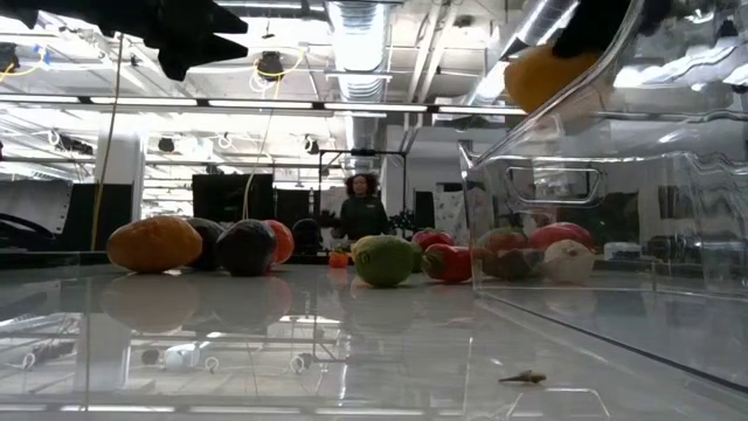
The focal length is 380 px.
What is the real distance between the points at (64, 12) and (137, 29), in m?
0.07
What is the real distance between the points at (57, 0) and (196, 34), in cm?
12.8
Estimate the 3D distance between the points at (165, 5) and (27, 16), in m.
0.14
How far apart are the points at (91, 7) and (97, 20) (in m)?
0.02
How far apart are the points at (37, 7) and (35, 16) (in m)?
0.01
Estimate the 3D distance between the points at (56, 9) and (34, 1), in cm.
1.8
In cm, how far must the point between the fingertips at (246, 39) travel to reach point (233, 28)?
3.3
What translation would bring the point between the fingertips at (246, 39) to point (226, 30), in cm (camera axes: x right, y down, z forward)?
-1.0, 0.6, -3.2
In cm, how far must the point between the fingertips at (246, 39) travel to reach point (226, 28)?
3.8
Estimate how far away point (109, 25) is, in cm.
39.8
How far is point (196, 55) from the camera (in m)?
0.45
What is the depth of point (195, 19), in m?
0.39
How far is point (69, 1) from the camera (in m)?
0.38
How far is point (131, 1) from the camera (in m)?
0.38
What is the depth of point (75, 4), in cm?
37.7
